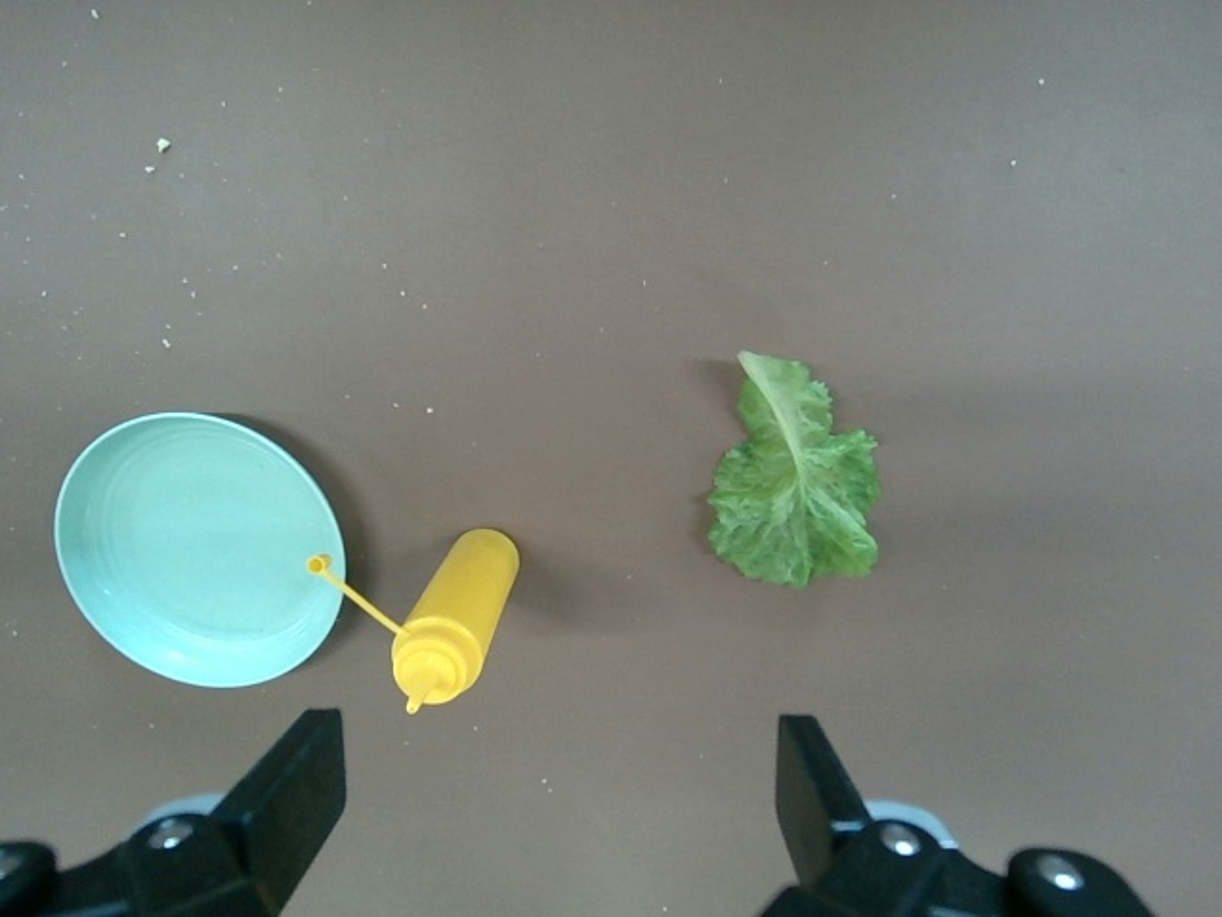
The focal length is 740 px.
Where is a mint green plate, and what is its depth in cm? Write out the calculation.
Pixel: (193, 524)
Edge pixels: (58, 550), (342, 550)
Span in the image = 342 - 58 = 284 px
Real span: about 19.5 cm
Distance from the camera = focal length * real span / span in the image = 740 * 19.5 / 284 = 50.8 cm
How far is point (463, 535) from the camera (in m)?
0.50
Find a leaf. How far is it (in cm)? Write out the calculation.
Pixel: (795, 488)
Edge pixels: (781, 584), (822, 382)
Span in the image = sqrt((822 - 781)^2 + (584 - 382)^2) = 206 px
Real span: about 14.0 cm
Distance from the camera = focal length * real span / span in the image = 740 * 14.0 / 206 = 50.3 cm
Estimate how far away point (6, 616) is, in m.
0.54
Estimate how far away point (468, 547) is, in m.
0.47
